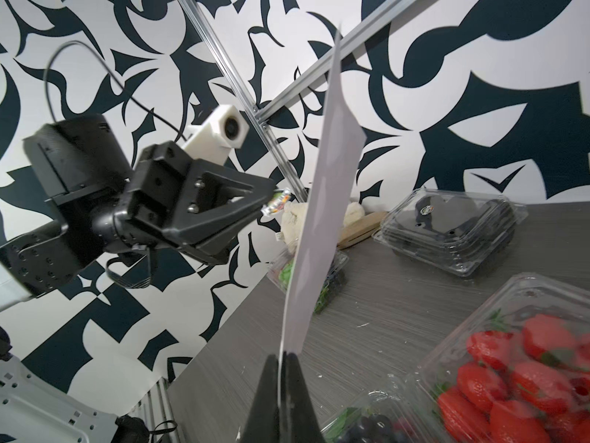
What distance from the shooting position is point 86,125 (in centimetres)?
20.2

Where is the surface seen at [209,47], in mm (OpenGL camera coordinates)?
(-273, 514, -777)

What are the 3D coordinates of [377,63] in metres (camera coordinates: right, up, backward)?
(0.172, 0.310, -0.533)

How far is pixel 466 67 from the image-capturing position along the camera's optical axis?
0.446 meters

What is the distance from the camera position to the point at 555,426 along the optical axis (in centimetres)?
22.4

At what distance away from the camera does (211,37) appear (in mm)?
760

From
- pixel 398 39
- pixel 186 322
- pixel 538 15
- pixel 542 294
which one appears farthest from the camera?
pixel 186 322

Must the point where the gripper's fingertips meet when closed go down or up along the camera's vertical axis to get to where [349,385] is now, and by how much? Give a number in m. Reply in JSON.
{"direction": "down", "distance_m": 0.194}

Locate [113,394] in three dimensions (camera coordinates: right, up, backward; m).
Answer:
(-0.494, -0.438, -0.642)

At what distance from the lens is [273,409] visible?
0.223 ft

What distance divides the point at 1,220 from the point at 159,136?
38.9cm

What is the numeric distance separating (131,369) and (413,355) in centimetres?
72.6

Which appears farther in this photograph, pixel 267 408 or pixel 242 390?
pixel 242 390

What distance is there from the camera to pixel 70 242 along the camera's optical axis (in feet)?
0.713

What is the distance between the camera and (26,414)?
329mm

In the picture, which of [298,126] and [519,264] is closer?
[519,264]

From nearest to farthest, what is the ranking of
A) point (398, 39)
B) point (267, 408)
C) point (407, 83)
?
point (267, 408), point (398, 39), point (407, 83)

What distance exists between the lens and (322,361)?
0.458 meters

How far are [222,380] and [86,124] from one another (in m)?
0.555

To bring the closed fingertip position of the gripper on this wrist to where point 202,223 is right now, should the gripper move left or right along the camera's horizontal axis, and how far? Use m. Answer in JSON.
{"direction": "left", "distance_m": 0.064}

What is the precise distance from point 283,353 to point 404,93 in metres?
0.589

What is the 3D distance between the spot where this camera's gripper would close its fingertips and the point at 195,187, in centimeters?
14.6

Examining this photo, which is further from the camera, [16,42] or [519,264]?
[16,42]

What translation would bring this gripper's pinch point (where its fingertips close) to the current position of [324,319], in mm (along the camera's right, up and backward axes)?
(65, -146, -439)

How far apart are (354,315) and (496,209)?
291 mm

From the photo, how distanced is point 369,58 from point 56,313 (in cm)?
91.3

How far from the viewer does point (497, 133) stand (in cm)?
47.5
